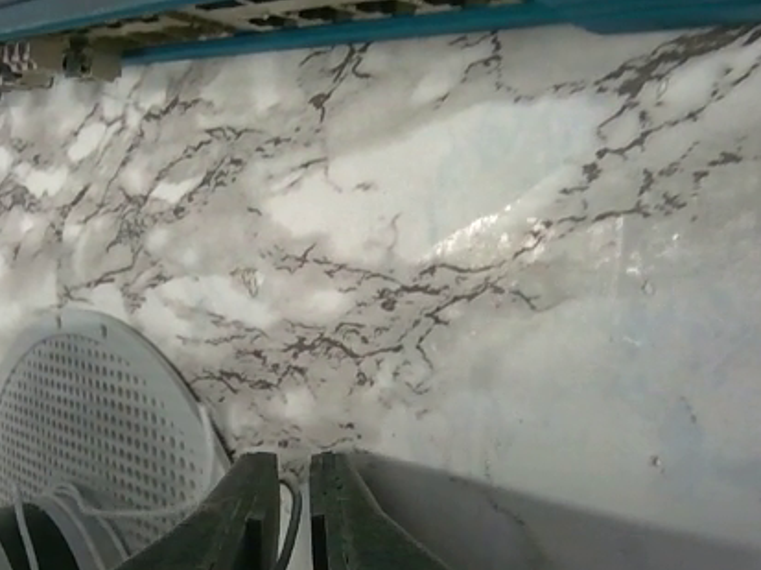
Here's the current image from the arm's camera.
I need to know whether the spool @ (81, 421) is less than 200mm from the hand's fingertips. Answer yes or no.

yes

